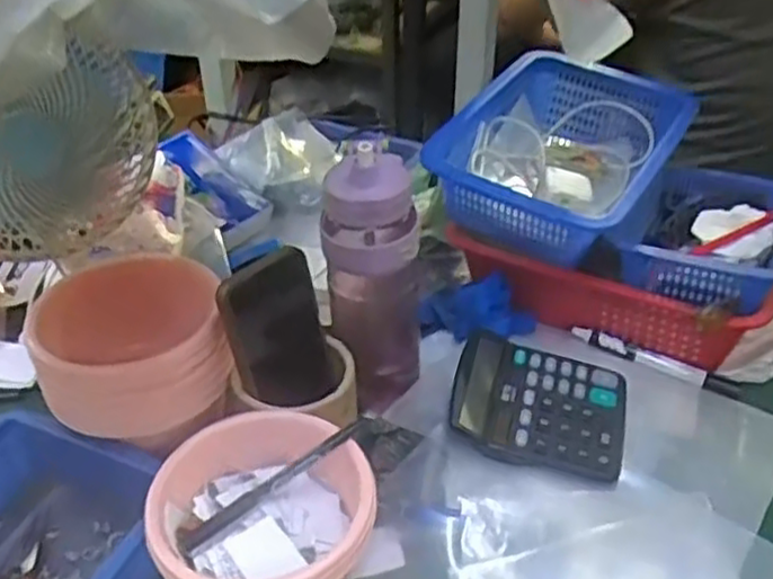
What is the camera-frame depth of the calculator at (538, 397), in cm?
69.5
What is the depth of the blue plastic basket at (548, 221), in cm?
82.5
